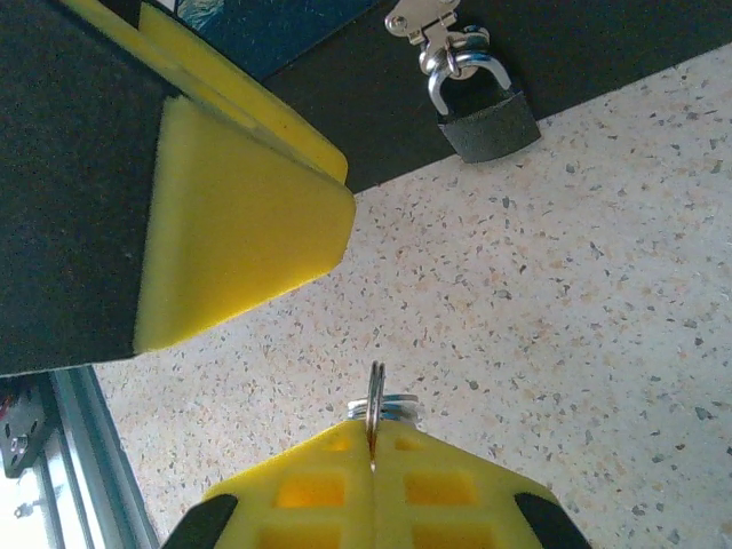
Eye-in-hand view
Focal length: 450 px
Need to know if the padlock at (490, 124) is further from the camera than the surface at (272, 307). Write 1 for yes and 0 for no. 0
How far is the surface at (261, 352) from me, looking through this camera? Tell me briefly. About 0.242 m.
which of the surface at (655, 286) and the surface at (204, 64) does the camera see from farther away
Tell me briefly. The surface at (655, 286) is further.
Can you tell how far the surface at (602, 335) is from the camera? Tell me briefly. The surface at (602, 335) sits about 0.150 m away.
